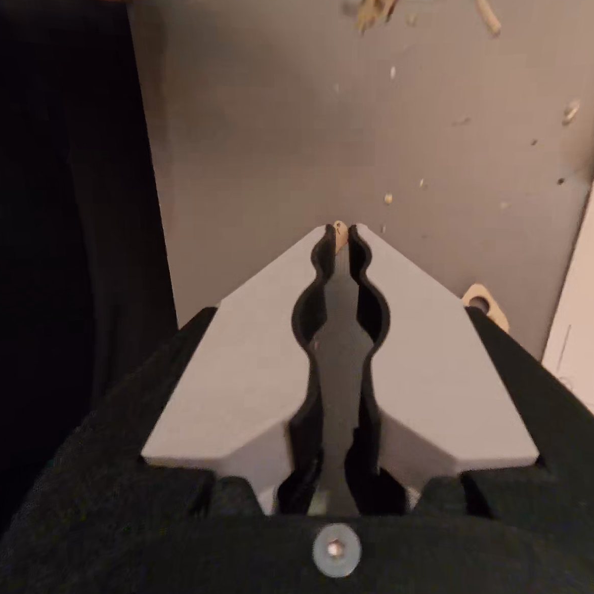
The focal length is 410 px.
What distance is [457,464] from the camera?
2.46 inches

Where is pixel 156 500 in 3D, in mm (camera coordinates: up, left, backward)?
(-28, 19, -63)

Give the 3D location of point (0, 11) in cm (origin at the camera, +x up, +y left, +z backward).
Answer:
(16.2, 16.2, -23.8)

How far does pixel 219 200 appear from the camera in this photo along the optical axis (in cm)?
19.5

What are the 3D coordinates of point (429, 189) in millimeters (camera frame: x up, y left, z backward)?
(47, -58, -164)

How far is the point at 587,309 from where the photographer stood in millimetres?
140

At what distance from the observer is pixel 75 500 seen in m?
0.064

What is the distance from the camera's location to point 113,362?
0.206m

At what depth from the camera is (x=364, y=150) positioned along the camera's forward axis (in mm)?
175

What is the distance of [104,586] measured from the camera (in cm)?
5.2

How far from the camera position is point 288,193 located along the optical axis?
0.606 ft

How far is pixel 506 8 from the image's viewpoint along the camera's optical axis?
15.9 centimetres
